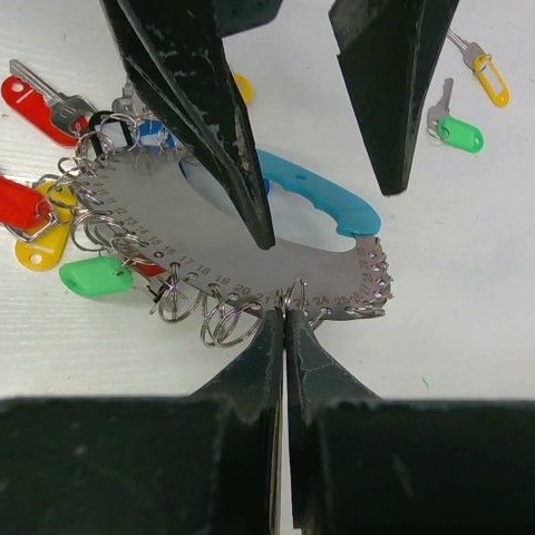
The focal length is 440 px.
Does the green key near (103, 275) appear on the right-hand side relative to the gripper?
No.
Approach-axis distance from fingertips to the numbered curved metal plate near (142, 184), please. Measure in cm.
8.7 cm.
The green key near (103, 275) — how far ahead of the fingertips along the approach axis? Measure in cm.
5.9 cm.
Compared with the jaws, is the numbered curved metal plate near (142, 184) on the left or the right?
Left.
